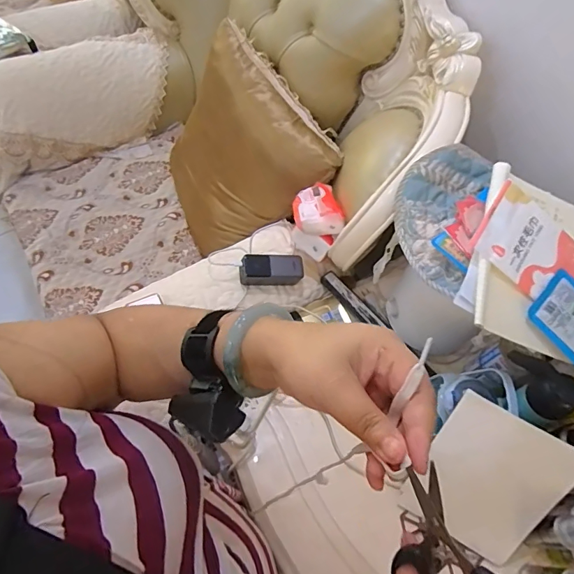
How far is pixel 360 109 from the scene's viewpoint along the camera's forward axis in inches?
39.94

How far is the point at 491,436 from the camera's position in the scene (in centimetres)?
68.9

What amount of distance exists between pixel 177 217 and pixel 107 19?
836mm

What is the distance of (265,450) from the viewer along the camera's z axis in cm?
82.9

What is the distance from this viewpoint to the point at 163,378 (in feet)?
1.26

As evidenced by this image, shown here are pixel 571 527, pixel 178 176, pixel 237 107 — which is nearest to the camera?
pixel 571 527

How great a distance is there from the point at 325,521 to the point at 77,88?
134.0 centimetres

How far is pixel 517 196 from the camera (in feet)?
2.09

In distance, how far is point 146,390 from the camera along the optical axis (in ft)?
1.28

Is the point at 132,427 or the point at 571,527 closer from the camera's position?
the point at 132,427

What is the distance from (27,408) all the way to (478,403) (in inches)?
24.31

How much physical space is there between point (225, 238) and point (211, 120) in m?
0.31

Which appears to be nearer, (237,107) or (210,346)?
(210,346)

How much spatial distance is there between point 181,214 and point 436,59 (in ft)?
2.63

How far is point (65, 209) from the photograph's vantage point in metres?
1.26

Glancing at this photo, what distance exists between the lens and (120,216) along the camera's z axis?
125.2cm

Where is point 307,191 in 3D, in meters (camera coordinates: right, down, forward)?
(0.044, -0.210, 0.921)

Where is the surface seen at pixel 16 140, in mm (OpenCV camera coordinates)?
(-835, -454, 1248)

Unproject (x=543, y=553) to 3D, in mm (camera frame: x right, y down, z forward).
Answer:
(431, 447, 757)

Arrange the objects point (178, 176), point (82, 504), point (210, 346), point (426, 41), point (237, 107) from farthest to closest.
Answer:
point (178, 176)
point (237, 107)
point (426, 41)
point (210, 346)
point (82, 504)

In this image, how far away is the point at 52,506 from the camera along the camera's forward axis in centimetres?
25.6

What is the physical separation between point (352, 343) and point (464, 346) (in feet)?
2.42
